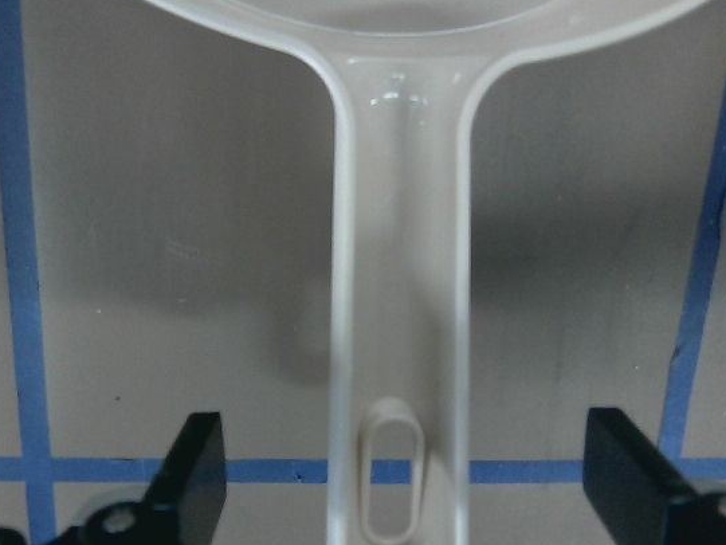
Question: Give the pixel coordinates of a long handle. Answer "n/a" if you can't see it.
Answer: (399, 351)

